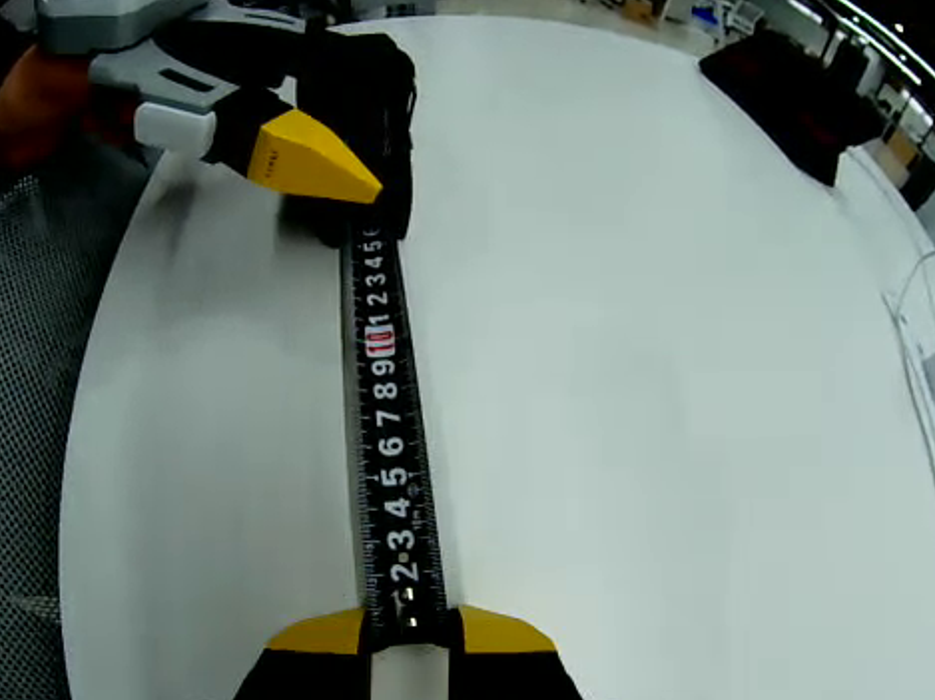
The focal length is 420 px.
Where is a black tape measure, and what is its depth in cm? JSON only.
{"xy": [403, 589], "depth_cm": 10.8}
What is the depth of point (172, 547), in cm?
13.6
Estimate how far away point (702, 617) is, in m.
0.115
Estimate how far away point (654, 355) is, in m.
0.154
